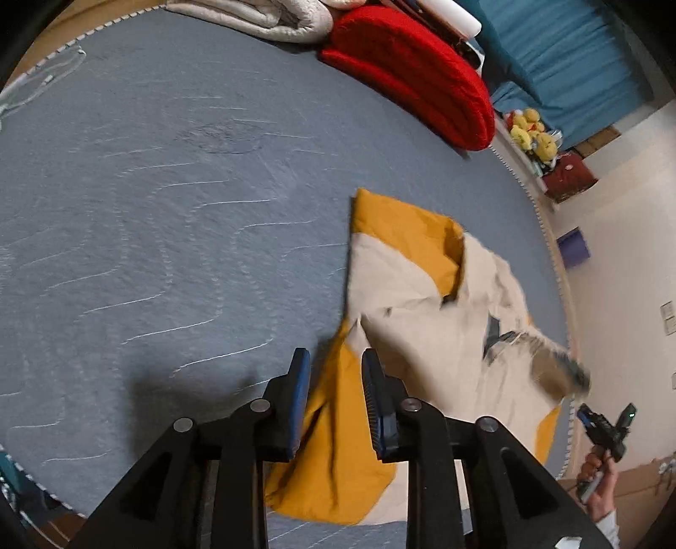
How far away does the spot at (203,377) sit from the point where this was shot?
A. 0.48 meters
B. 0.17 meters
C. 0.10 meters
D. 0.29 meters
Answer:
B
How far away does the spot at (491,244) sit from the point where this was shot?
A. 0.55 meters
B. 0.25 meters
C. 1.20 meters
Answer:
A
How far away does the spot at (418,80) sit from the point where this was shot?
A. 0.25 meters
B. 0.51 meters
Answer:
B
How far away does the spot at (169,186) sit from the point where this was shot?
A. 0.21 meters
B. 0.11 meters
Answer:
A
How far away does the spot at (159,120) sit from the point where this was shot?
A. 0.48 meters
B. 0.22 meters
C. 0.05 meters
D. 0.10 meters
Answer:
B
